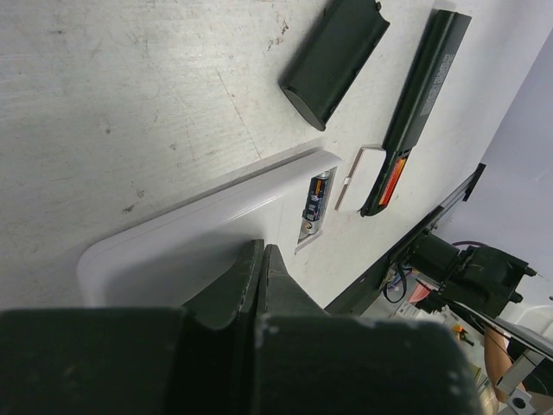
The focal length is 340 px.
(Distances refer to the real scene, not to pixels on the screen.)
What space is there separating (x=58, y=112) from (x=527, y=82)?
0.742 m

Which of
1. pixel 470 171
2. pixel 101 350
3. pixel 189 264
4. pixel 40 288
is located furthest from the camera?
pixel 470 171

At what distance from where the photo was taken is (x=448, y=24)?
0.650 ft

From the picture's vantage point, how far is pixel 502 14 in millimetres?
305

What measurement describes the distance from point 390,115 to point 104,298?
0.678 ft

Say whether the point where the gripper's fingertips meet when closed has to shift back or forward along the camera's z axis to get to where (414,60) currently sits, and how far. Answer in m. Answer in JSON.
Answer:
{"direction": "forward", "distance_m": 0.067}

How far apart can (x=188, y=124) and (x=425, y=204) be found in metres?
0.432

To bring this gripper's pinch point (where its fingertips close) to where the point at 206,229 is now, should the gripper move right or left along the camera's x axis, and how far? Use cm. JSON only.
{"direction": "left", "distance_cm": 1.9}

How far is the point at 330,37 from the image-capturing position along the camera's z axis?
138 millimetres

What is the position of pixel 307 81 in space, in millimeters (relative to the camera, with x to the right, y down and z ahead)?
(13, -54, 140)

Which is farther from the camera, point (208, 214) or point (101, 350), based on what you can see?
point (208, 214)

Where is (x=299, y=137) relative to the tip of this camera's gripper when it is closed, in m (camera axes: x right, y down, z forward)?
(0.017, -0.053, 0.016)

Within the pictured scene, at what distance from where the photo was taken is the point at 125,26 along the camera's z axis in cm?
8.5

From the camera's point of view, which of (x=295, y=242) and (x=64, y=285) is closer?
(x=64, y=285)

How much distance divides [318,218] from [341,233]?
0.297 ft

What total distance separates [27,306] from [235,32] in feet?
0.354

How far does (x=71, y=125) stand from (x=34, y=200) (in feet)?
0.073

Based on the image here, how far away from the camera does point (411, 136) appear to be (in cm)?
24.4

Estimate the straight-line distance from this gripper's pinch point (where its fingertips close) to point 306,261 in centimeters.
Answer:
11.0

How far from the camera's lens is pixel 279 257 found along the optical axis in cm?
12.3

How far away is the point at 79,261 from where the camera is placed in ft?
0.352

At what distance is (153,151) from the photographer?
4.29 inches

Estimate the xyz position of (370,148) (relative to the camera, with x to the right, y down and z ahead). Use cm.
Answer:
(6.5, -4.3, 23.0)

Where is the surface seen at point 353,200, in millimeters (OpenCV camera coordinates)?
(58, -8, 251)

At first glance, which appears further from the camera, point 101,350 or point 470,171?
point 470,171

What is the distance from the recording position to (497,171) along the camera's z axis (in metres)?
0.690

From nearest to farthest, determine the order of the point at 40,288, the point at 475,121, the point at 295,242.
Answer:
the point at 40,288 < the point at 295,242 < the point at 475,121
